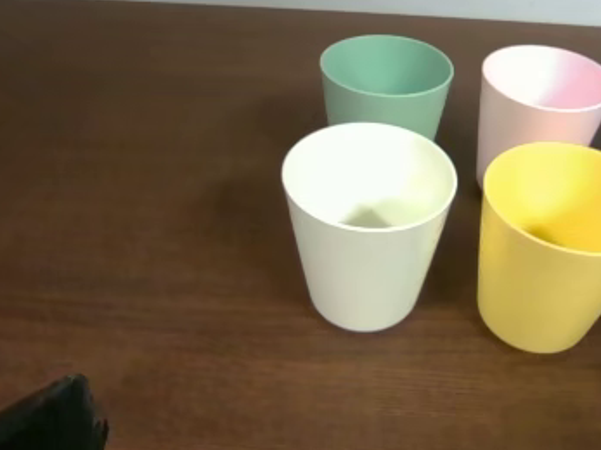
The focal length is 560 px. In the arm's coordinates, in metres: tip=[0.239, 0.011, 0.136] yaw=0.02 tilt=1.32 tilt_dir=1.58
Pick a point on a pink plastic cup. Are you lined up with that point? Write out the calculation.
Pink plastic cup: at (548, 89)
Where the gripper would land if lowered straight down: below the image
Error right in the image ≈ 0.114 m
Error up in the image ≈ 0.272 m
Image right, in the arm's axes = (cos(yaw), sin(yaw)) = (cos(0.02), sin(0.02)) = (1.000, 0.020)
Image up, in the arm's axes = (-sin(yaw), cos(yaw)) = (-0.020, 1.000)
Move = error right · image right + error up · image up = 0.114 · (1.000, 0.020) + 0.272 · (-0.020, 1.000) = (0.109, 0.274) m
New position = tip + move = (0.239, 0.011) + (0.109, 0.274) = (0.348, 0.285) m
Length of the move = √(0.109² + 0.274²) = 0.295 m
Lined up (within 0.02 m)? 0.295 ≥ 0.02, so no
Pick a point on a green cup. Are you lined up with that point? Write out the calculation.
Green cup: at (385, 71)
Where the gripper would land if lowered straight down: below the image
Error right in the image ≈ 0.011 m
Error up in the image ≈ 0.285 m
Image right, in the arm's axes = (cos(yaw), sin(yaw)) = (cos(0.02), sin(0.02)) = (1.000, 0.020)
Image up, in the arm's axes = (-sin(yaw), cos(yaw)) = (-0.020, 1.000)
Move = error right · image right + error up · image up = 0.011 · (1.000, 0.020) + 0.285 · (-0.020, 1.000) = (0.005, 0.285) m
New position = tip + move = (0.239, 0.011) + (0.005, 0.285) = (0.244, 0.296) m
Length of the move = √(0.005² + 0.285²) = 0.285 m
Lined up (within 0.02 m)? 0.285 ≥ 0.02, so no
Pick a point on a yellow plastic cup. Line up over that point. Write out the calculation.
Yellow plastic cup: at (574, 208)
Where the gripper would land if lowered straight down: below the image
Error right in the image ≈ 0.106 m
Error up in the image ≈ 0.167 m
Image right, in the arm's axes = (cos(yaw), sin(yaw)) = (cos(0.02), sin(0.02)) = (1.000, 0.020)
Image up, in the arm's axes = (-sin(yaw), cos(yaw)) = (-0.020, 1.000)
Move = error right · image right + error up · image up = 0.106 · (1.000, 0.020) + 0.167 · (-0.020, 1.000) = (0.103, 0.169) m
New position = tip + move = (0.239, 0.011) + (0.103, 0.169) = (0.342, 0.180) m
Length of the move = √(0.103² + 0.169²) = 0.198 m
Already lined up (within 0.02 m)? 0.198 ≥ 0.02, so no
